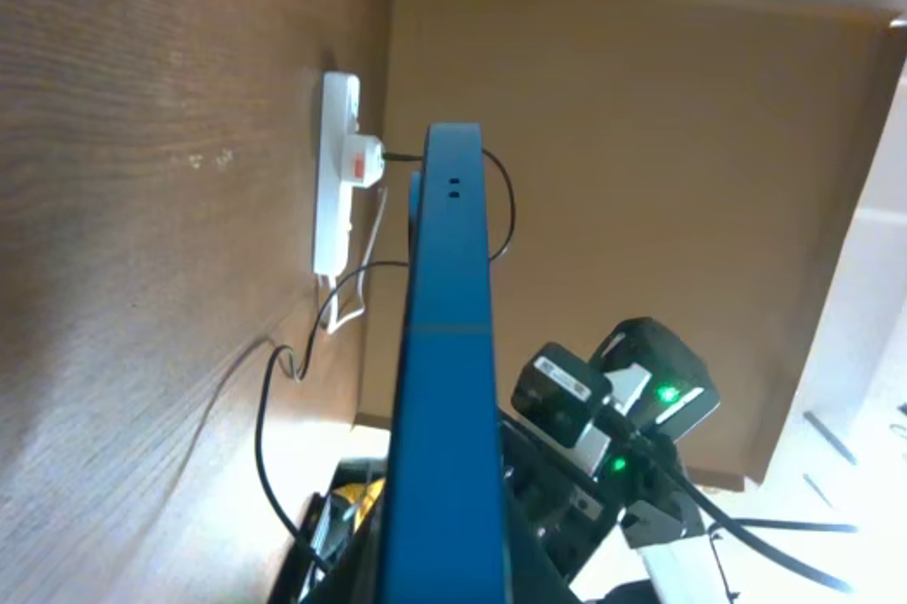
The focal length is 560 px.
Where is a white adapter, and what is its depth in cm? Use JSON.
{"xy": [348, 156], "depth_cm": 55.1}
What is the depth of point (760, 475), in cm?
108.6
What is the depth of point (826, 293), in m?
0.984
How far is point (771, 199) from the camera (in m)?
0.942
